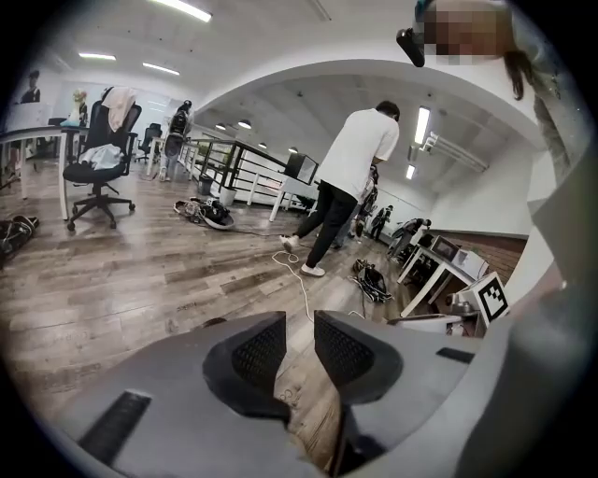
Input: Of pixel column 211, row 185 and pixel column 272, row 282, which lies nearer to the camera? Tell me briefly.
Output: Pixel column 272, row 282, it seems.
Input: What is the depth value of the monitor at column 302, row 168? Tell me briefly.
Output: 2.42 m.
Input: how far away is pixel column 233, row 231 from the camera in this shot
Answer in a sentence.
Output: It's 1.44 m away.
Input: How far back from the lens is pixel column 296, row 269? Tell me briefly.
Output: 1.32 m or so.
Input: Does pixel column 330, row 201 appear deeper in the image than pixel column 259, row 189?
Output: no
